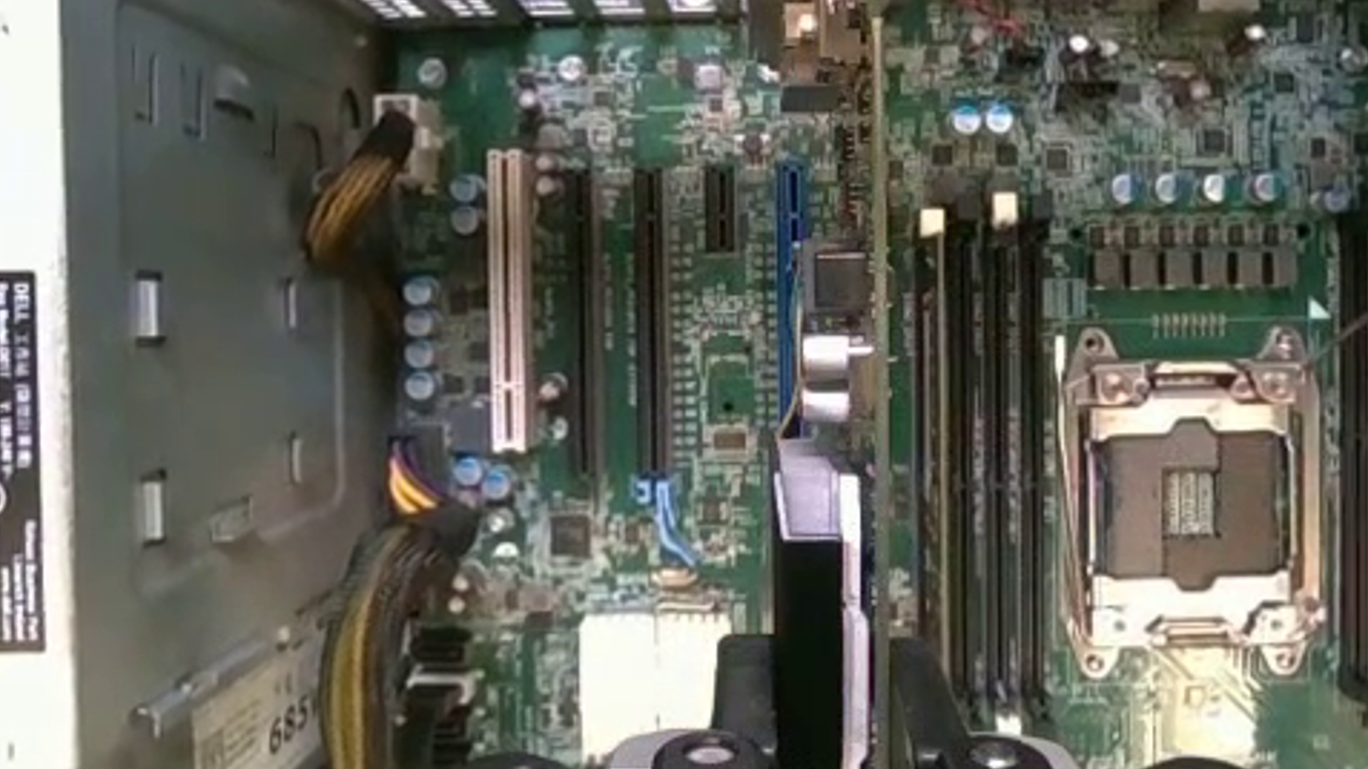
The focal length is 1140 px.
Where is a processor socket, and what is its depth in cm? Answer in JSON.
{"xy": [1188, 454], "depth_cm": 32.7}
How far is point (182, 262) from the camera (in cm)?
22.8
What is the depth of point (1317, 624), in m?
0.327
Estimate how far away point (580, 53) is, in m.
0.329
